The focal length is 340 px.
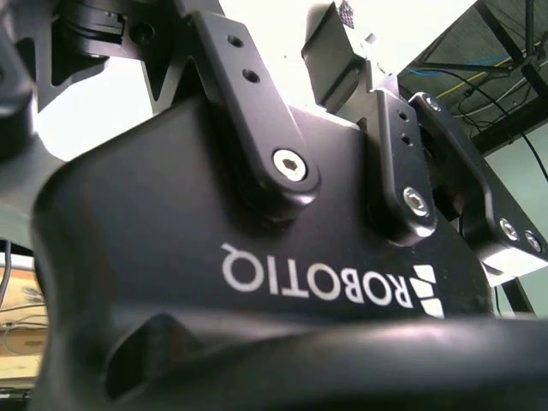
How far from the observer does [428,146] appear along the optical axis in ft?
0.460

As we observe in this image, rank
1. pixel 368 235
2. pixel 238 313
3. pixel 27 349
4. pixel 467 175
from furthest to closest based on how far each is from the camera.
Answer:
pixel 27 349, pixel 467 175, pixel 368 235, pixel 238 313

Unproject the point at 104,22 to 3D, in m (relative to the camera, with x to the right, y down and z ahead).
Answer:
(-0.056, -0.060, 0.111)

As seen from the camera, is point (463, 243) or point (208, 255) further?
point (463, 243)

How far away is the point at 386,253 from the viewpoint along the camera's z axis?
86 millimetres

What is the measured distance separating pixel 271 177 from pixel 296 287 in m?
0.023

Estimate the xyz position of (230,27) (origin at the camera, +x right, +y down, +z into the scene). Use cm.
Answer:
(-1.2, -5.1, 9.7)

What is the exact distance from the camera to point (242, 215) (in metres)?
0.072

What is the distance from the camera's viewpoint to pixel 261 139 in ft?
0.249

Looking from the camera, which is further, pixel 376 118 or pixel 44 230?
pixel 376 118

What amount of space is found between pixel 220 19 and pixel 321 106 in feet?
0.227

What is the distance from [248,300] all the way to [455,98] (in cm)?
162.1

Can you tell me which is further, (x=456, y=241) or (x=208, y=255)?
(x=456, y=241)

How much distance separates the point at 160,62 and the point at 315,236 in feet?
0.285

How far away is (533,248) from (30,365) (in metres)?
1.824

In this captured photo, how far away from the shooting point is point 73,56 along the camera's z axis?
0.381 ft

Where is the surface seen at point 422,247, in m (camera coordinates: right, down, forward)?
(0.042, 0.012, 0.094)

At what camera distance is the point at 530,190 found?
1656 mm

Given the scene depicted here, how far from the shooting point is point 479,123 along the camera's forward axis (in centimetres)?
153.2

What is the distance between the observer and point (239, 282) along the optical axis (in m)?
0.064

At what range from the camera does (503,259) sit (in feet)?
0.369

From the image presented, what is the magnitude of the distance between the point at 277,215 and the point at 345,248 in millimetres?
19

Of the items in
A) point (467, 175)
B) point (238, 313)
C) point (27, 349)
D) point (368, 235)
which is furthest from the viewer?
point (27, 349)
